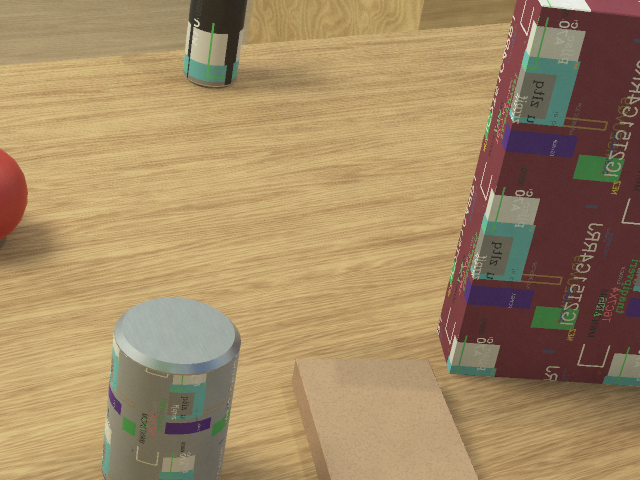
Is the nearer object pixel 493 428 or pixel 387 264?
pixel 493 428

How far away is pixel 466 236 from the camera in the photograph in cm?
98.5

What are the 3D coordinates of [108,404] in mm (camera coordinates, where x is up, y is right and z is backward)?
(-98, -125, -824)

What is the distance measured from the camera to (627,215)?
94.3cm

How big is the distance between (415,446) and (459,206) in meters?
0.371

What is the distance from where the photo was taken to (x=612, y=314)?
3.237 feet

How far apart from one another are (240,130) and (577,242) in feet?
1.388

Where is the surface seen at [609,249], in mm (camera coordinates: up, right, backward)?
(-7, 199, -957)

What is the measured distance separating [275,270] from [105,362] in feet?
0.602

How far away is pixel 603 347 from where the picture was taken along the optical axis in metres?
1.002

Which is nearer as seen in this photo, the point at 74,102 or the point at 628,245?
the point at 628,245

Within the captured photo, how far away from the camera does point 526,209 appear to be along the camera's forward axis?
933 mm

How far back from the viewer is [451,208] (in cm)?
121.3

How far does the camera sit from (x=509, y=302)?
0.972 metres

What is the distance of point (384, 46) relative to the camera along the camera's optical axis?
1.497 meters

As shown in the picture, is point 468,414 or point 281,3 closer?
point 468,414

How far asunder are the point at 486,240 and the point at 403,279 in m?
0.168
